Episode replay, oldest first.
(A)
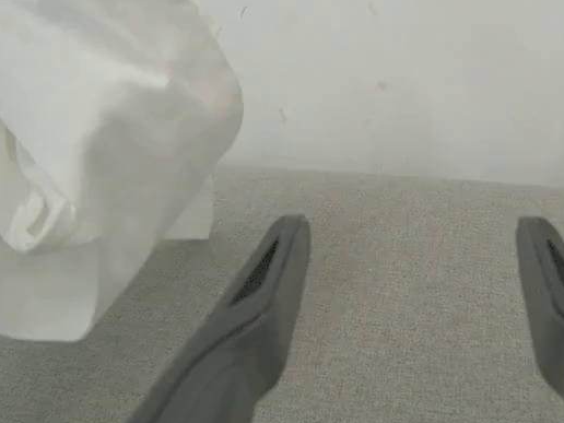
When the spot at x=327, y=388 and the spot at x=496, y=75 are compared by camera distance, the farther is the spot at x=496, y=75.
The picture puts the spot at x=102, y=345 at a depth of 14.6 inches.
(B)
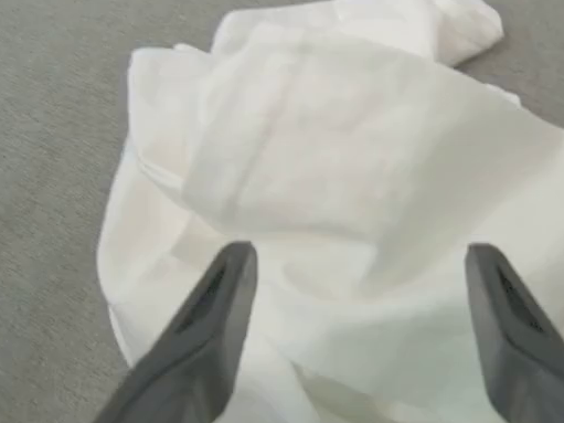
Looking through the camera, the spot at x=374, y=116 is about 6.0 inches away.
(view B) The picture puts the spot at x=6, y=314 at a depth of 11.2 inches.
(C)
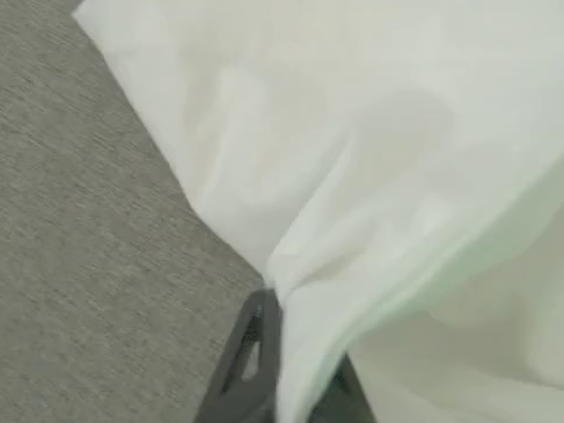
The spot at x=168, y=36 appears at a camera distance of 7.1 inches.
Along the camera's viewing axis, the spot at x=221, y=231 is 6.5 inches out.
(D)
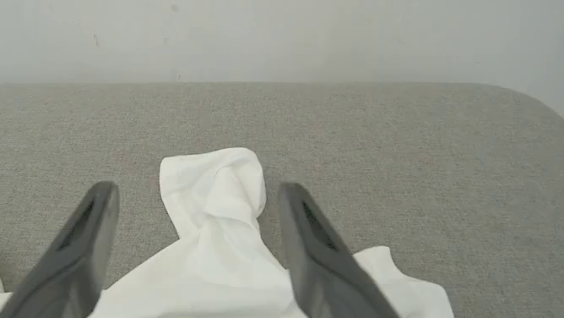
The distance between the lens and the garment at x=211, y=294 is 9.2 inches.
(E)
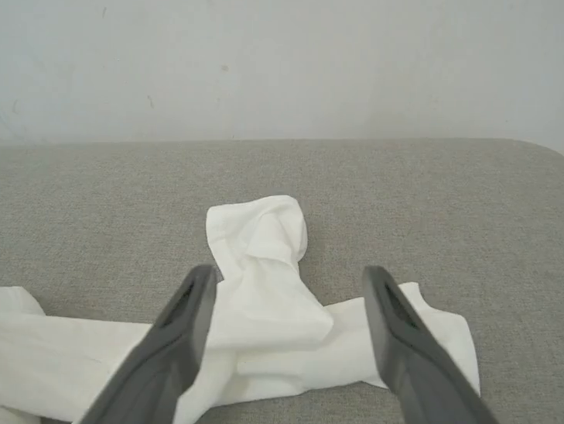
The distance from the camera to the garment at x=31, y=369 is 8.2 inches.
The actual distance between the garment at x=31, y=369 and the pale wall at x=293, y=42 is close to 19.0 inches.
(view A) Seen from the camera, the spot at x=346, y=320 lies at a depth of 14.1 inches.
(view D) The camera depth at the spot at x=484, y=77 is 26.3 inches.
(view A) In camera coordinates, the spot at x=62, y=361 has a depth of 14.4 inches.
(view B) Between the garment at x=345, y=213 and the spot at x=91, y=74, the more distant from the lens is the spot at x=91, y=74.
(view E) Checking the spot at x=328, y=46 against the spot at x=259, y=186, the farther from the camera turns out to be the spot at x=328, y=46.
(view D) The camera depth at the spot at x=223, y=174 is 11.9 inches.
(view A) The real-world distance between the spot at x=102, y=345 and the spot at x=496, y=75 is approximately 17.6 inches.
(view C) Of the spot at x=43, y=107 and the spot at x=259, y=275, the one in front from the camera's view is the spot at x=259, y=275.
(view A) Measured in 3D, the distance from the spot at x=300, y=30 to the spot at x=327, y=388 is 16.0 inches.
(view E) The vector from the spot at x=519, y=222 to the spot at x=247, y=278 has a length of 10.3 inches.
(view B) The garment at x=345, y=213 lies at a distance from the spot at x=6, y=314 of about 8.0 inches.
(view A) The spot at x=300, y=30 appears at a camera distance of 23.4 inches.
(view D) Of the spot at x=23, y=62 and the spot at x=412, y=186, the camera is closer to the spot at x=412, y=186.
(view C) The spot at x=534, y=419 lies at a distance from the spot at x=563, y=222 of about 2.1 inches.
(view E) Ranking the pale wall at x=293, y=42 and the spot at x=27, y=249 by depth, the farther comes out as the pale wall at x=293, y=42.
